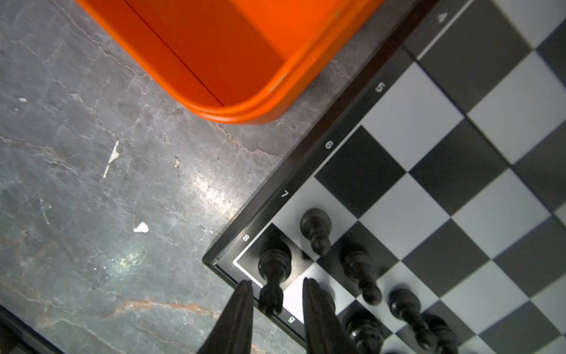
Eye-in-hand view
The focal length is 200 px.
### What left-right and up-down translation of the end effector aligns it with the orange tray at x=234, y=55, leaving depth alone? Reply in plain English.
0.8 inches left and 3.7 inches up in the gripper's own frame.

### Distance of the board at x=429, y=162 from the gripper fingertips? Tell me briefly.
Estimated at 3.6 inches.

### What's the along-axis gap between the gripper tips and the orange tray? Tell me briefly.
2.1 inches along the approach axis.

